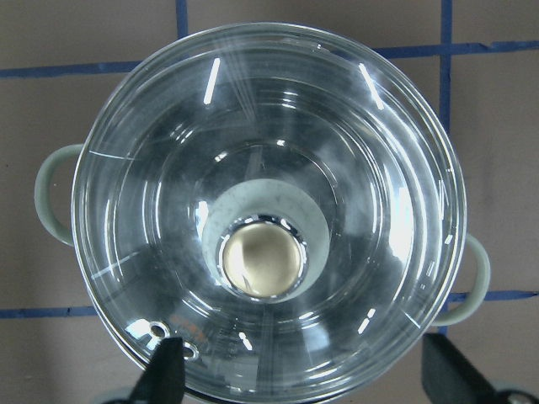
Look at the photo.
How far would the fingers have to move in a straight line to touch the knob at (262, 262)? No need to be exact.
4 cm
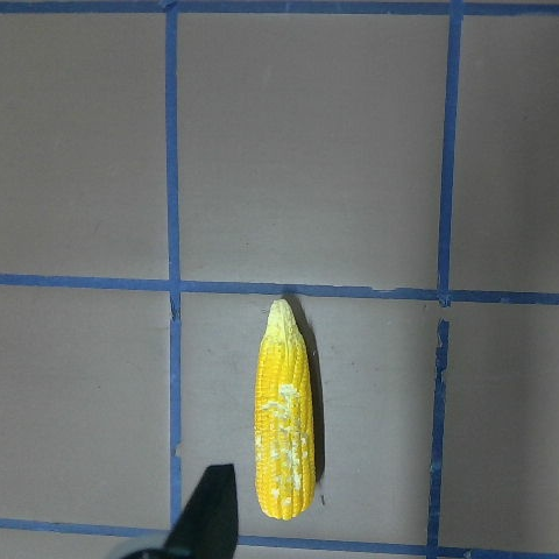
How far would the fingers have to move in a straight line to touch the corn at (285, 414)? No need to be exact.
31 cm
